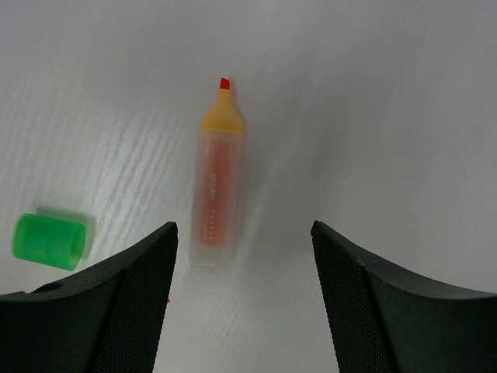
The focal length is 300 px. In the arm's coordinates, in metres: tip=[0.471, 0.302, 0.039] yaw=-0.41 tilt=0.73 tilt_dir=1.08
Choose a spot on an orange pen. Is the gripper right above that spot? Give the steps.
Orange pen: at (220, 147)
Where the gripper would land: (240, 217)
Gap right in the picture ~ -0.010 m
Gap up in the picture ~ 0.039 m
Picture right, in the arm's axes = (cos(yaw), sin(yaw)) = (cos(-0.41), sin(-0.41)) = (0.917, -0.399)
Picture up, in the arm's axes = (-sin(yaw), cos(yaw)) = (0.399, 0.917)
Move = gap right * picture right + gap up * picture up = -0.010 * (0.917, -0.399) + 0.039 * (0.399, 0.917) = (0.006, 0.040) m
Target = tip + move = (0.471, 0.302) + (0.006, 0.040) = (0.477, 0.342) m
Length of the move = sqrt(0.006**2 + 0.040**2) = 0.040 m
Lined up (within 0.02 m)? 0.040 >= 0.02, so no
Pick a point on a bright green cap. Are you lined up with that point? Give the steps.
Bright green cap: at (45, 240)
Where the gripper would land: (240, 217)
Gap right in the picture ~ -0.103 m
Gap up in the picture ~ -0.007 m
Picture right, in the arm's axes = (cos(yaw), sin(yaw)) = (cos(-0.41), sin(-0.41)) = (0.917, -0.399)
Picture up, in the arm's axes = (-sin(yaw), cos(yaw)) = (0.399, 0.917)
Move = gap right * picture right + gap up * picture up = -0.103 * (0.917, -0.399) + (-0.007) * (0.399, 0.917) = (-0.097, 0.035) m
Target = tip + move = (0.471, 0.302) + (-0.097, 0.035) = (0.374, 0.337) m
Length of the move = sqrt((-0.097)**2 + 0.035**2) = 0.103 m
Lined up (within 0.02 m)? 0.103 >= 0.02, so no
